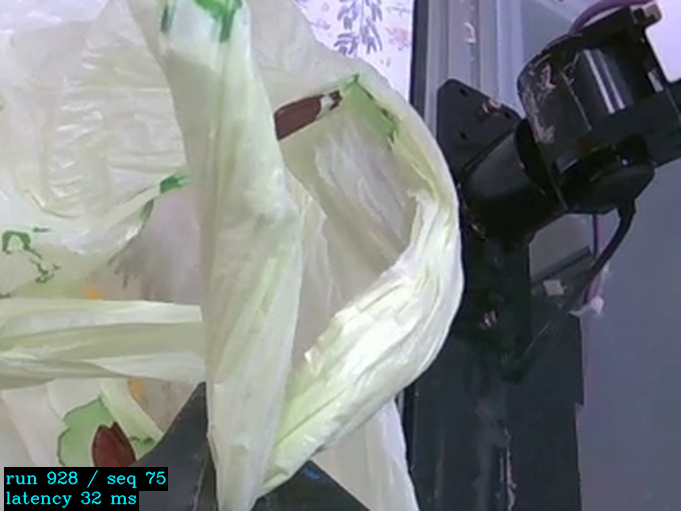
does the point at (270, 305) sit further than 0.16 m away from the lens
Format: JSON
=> {"estimate": false}
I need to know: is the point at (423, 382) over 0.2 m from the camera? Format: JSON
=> {"estimate": true}
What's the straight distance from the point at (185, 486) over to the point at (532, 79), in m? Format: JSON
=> {"estimate_m": 0.393}
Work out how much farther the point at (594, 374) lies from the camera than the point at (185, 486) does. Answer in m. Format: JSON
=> {"estimate_m": 0.440}
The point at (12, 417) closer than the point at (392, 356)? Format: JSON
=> {"estimate": false}
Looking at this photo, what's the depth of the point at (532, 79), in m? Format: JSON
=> {"estimate_m": 0.446}
